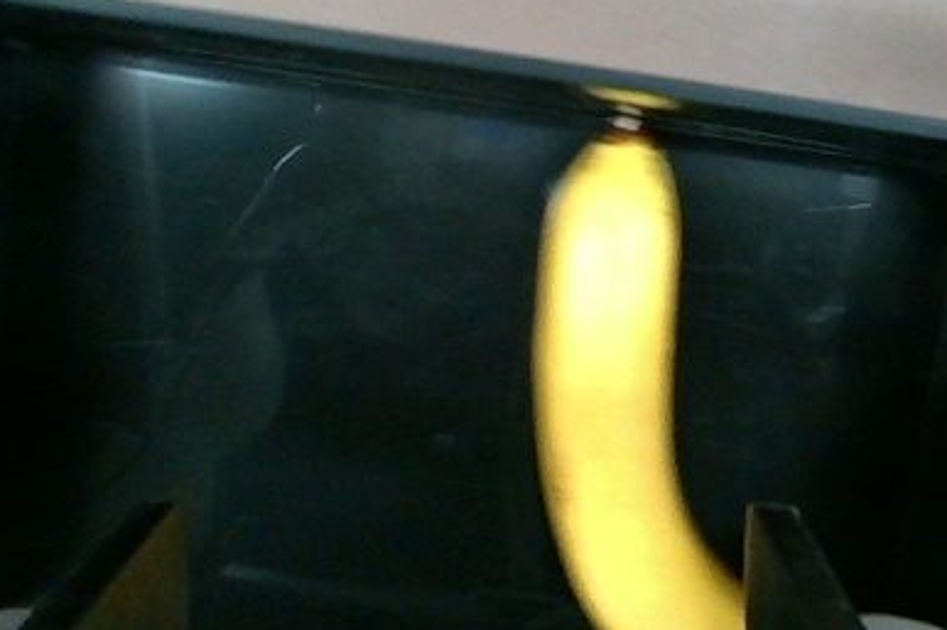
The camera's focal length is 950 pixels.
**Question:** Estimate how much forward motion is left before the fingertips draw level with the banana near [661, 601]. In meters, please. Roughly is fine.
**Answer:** 0.10 m along the approach axis.

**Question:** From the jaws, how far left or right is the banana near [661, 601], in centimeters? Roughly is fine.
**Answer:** 5 cm to the right, approximately.

